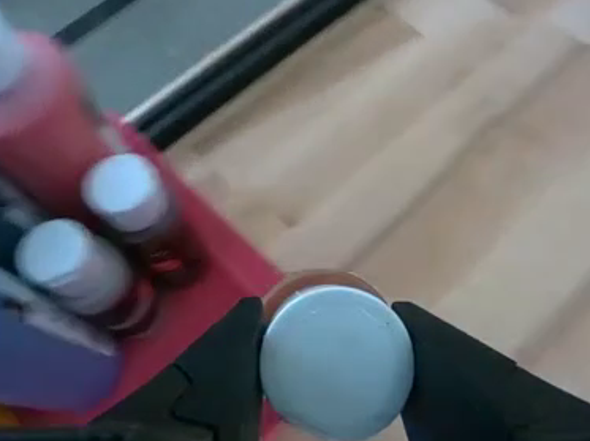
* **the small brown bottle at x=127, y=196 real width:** 2.7 cm
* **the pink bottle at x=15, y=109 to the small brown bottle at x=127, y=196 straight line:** 5.0 cm
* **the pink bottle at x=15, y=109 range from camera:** 17.9 cm
